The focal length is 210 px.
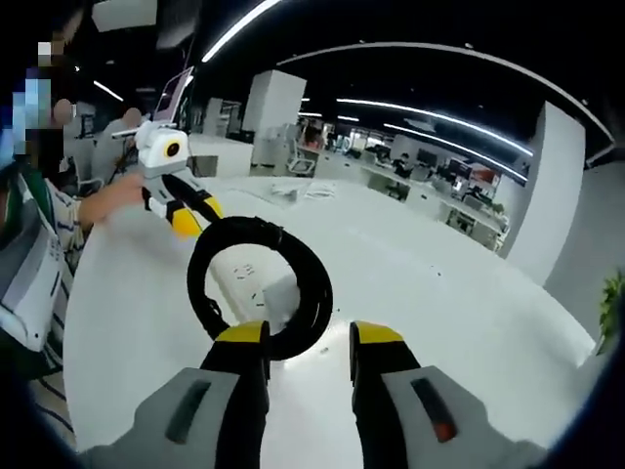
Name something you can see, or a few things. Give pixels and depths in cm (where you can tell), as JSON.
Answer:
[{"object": "desk", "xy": [439, 293], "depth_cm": 32.9}, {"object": "black coiled cable", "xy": [259, 288]}]

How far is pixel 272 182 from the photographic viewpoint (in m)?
0.73

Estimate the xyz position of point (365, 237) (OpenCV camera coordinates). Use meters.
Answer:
(0.132, 0.011, 0.483)

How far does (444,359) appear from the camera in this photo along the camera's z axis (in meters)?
0.19

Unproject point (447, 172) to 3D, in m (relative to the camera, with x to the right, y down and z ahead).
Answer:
(3.305, -1.464, 4.024)

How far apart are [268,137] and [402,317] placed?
186.97 inches

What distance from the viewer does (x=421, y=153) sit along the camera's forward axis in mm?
4417

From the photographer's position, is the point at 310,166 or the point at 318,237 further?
the point at 310,166

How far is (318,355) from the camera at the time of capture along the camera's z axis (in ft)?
0.59

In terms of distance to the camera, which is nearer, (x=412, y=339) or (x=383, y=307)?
(x=412, y=339)

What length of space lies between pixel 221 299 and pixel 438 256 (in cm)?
55.1

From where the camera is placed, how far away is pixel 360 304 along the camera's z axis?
10.51 inches

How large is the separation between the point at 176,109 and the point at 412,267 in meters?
0.92

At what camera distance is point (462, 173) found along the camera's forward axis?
148.68 inches

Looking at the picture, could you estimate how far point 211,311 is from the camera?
125 millimetres

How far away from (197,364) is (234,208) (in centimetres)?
38.3

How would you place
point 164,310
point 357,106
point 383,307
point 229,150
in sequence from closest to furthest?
point 164,310 → point 383,307 → point 229,150 → point 357,106

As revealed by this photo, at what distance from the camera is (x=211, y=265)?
26.5 cm
